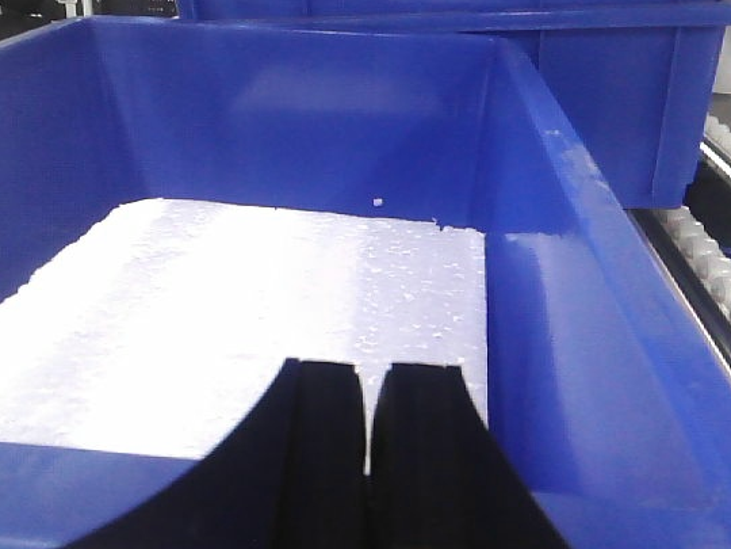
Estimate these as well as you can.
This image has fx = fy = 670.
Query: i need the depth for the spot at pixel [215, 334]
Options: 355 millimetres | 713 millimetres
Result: 355 millimetres
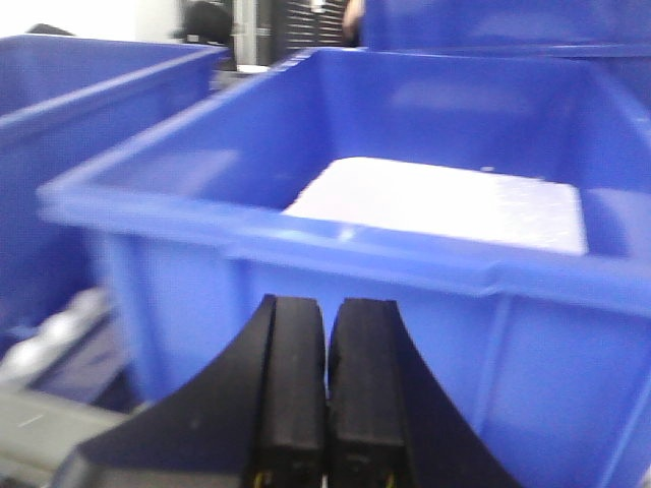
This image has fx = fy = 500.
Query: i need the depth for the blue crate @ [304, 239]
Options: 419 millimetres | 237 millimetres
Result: 237 millimetres
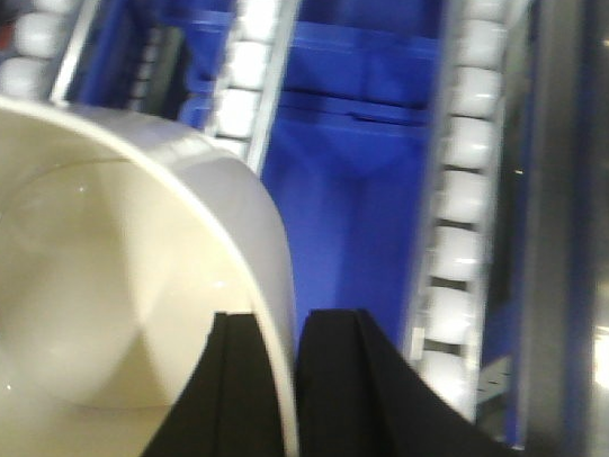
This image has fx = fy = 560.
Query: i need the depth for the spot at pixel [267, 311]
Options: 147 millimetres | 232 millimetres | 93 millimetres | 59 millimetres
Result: 93 millimetres
